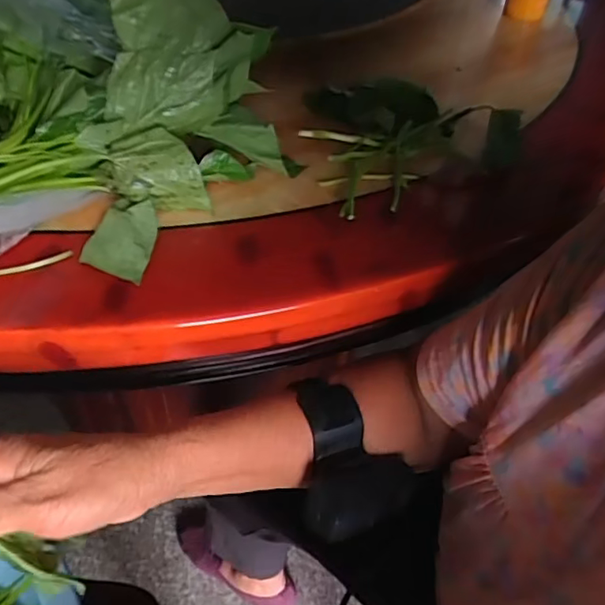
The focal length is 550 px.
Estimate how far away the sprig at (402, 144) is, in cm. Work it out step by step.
Edges: (330, 157), (521, 120)
Physical span ≈ 16.3 cm
Span in pixels = √((521 - 330)² + (157 - 120)²) = 195 px
Depth = focal length · physical span / span in pixels = 550 · 16.3 / 195 = 46.0 cm
